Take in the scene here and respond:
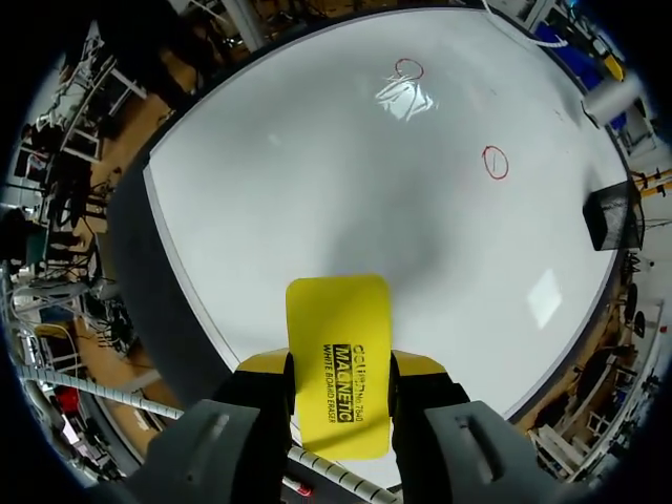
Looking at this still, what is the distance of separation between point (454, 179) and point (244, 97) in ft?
0.856

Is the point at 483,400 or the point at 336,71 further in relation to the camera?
the point at 336,71

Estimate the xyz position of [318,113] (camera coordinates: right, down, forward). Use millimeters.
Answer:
(-24, -147, 193)

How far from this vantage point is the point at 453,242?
7.01 inches

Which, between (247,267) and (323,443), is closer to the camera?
(323,443)

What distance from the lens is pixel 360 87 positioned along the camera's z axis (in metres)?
0.191

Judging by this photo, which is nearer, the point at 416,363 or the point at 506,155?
the point at 416,363

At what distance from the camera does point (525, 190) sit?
172mm

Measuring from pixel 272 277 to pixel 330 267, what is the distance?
5.3cm

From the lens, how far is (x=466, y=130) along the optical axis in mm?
180

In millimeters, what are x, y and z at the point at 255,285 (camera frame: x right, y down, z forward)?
(-78, 25, 190)

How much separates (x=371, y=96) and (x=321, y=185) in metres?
0.119

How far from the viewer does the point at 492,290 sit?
0.173 meters

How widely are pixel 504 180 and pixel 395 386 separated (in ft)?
0.729

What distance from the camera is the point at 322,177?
189mm

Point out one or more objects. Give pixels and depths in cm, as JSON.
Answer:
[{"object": "flat yellow eraser", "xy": [340, 358], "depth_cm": 8.8}]

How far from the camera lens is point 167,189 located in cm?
20.6

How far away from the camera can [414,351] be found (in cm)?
17.7
